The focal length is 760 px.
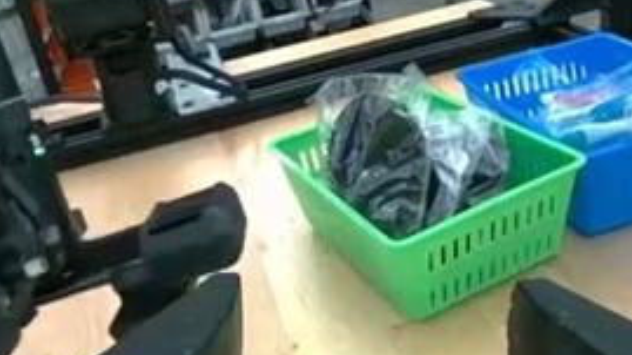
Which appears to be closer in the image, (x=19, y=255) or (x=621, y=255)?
(x=19, y=255)

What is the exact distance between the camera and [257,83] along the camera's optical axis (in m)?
0.680

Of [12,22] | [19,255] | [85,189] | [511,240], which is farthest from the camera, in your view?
[12,22]

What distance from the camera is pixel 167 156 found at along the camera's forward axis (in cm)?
61.0

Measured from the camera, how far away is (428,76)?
0.660m

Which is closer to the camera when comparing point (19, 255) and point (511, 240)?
point (19, 255)

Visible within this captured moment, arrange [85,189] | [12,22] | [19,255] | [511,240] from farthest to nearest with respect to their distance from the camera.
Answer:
1. [12,22]
2. [85,189]
3. [511,240]
4. [19,255]

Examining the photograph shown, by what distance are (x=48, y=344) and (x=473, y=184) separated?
9.63 inches

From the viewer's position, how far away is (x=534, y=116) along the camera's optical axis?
1.677ft

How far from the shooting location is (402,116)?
0.375m

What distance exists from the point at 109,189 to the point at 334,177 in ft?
0.776

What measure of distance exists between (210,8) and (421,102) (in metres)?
1.897

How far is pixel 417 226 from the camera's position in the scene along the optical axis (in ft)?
1.192

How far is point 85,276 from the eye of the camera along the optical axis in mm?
299

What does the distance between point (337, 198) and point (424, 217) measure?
0.148 feet

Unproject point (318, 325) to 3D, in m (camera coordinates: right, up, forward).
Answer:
(0.001, -0.075, 0.386)

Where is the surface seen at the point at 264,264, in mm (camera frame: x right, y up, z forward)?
(-31, -51, 446)

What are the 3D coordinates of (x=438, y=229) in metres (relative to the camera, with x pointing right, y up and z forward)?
(0.054, -0.023, 0.340)

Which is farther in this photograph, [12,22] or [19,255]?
[12,22]

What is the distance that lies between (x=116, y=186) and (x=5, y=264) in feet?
1.074

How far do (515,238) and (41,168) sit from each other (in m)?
0.222

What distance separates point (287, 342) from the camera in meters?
0.379

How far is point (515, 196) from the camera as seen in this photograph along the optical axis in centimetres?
35.3
